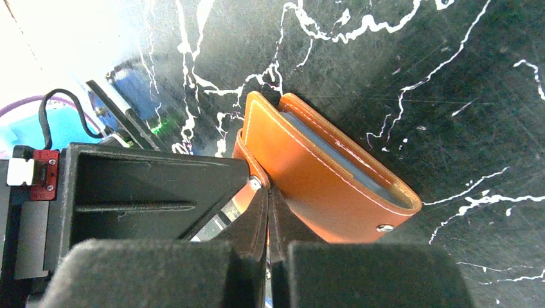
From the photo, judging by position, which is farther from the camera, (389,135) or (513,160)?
(389,135)

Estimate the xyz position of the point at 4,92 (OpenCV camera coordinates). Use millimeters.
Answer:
(-478, -115, 492)

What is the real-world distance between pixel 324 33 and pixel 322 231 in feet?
0.299

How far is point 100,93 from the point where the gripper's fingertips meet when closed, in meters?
0.284

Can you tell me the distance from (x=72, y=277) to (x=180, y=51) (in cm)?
15.4

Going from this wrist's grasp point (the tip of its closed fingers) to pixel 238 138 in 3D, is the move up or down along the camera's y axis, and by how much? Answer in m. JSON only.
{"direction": "up", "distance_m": 0.029}

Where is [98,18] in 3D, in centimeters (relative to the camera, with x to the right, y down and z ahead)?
(-13.6, -10.8, 21.5)

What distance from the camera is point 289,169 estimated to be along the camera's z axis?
12.9cm

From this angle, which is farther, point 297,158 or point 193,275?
point 297,158

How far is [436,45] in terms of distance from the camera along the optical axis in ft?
0.245

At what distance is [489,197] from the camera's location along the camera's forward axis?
8.7 centimetres

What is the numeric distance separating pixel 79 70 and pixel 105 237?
31.5cm

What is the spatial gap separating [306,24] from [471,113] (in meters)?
0.059

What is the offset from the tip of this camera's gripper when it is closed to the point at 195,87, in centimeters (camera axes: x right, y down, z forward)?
(-4.6, -6.2, 2.3)

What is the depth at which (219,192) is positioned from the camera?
0.458 ft

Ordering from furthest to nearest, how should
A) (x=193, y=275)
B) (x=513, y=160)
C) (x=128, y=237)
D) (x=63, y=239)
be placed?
(x=128, y=237) > (x=63, y=239) > (x=513, y=160) > (x=193, y=275)

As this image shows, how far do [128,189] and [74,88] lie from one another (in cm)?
39.8

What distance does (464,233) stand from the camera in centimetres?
10.1

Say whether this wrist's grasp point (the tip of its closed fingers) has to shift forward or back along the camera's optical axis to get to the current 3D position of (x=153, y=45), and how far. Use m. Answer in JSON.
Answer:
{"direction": "forward", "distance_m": 0.029}

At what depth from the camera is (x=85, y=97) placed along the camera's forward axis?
39.3cm

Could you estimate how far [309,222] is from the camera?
0.466 feet

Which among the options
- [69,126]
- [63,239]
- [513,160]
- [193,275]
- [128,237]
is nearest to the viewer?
[193,275]

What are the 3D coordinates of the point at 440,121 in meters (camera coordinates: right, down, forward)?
(0.051, -0.011, 0.085)

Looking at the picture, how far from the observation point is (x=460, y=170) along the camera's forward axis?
0.089 m

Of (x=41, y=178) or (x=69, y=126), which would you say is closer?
(x=41, y=178)

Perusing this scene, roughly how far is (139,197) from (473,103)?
5.01 inches

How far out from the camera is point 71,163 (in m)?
0.100
